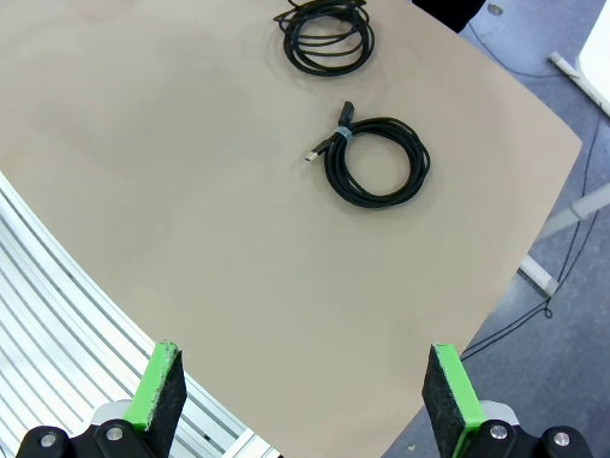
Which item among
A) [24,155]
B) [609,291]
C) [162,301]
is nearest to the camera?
[162,301]

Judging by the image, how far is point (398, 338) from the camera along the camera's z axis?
1.548 feet

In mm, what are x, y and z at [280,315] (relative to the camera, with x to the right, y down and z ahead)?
(-27, 95, 470)

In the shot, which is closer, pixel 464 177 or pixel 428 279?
pixel 428 279

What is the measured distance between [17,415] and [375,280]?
1.934ft

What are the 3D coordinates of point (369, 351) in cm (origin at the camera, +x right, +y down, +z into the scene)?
(7.2, 13.5, 46.6)

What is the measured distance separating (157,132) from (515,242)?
1.559 ft

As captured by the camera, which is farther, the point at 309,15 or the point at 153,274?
the point at 309,15

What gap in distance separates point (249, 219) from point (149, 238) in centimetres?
11.9

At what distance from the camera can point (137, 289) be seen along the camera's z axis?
0.465 metres

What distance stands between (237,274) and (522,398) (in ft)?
4.461

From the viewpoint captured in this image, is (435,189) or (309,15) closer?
(435,189)

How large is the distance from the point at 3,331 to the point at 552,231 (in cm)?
137.6

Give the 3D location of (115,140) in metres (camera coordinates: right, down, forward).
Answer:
(-0.240, -0.115, 0.512)

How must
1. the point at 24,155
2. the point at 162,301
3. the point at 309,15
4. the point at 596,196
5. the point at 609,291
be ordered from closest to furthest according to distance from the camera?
the point at 162,301 → the point at 24,155 → the point at 309,15 → the point at 596,196 → the point at 609,291

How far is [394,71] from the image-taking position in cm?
56.6

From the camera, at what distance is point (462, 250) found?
0.505m

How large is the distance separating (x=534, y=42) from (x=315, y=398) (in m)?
2.045

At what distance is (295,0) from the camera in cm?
59.1

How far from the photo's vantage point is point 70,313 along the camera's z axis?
591mm

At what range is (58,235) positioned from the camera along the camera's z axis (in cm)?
47.4

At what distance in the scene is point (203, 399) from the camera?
1.884 feet

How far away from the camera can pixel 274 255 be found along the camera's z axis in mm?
487
